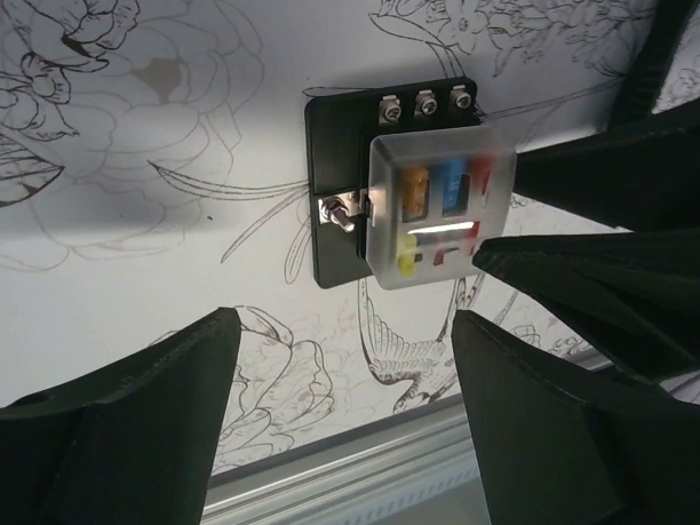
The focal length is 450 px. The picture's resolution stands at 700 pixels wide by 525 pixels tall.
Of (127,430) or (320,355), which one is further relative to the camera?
(320,355)

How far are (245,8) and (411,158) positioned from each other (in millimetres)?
70

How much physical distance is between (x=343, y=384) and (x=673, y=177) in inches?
7.49

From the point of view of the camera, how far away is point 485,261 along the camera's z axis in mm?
171

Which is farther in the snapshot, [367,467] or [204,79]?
[367,467]

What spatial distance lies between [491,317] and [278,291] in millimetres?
157

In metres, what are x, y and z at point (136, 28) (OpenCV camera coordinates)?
(-0.059, -0.064, 0.122)

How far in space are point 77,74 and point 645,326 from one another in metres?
0.20

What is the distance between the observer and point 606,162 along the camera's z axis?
0.561ft

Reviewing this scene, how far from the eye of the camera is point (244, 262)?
0.602 ft

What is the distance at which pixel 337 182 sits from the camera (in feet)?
0.57

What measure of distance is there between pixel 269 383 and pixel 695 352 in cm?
18.3

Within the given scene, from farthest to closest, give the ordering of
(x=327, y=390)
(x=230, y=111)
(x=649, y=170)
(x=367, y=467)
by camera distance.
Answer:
(x=367, y=467)
(x=327, y=390)
(x=649, y=170)
(x=230, y=111)

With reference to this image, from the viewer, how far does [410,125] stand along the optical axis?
0.560 ft

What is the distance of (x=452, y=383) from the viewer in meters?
0.33

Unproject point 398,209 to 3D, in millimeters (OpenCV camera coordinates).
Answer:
(18, -19, 164)

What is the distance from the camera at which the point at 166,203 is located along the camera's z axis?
0.15m

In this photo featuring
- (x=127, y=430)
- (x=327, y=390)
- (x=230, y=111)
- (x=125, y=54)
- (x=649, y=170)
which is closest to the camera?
(x=127, y=430)

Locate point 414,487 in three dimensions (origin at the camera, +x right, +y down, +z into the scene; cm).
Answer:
(5.8, 20.3, 40.1)

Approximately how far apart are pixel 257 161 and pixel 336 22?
0.05 m

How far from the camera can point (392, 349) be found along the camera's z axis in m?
0.27

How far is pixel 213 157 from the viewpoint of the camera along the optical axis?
15.2 centimetres
